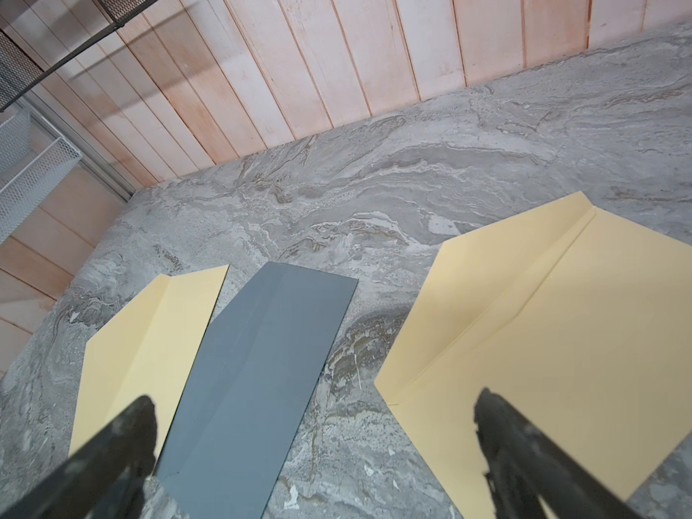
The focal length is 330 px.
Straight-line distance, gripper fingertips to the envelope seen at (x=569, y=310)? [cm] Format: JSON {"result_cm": 22.3}
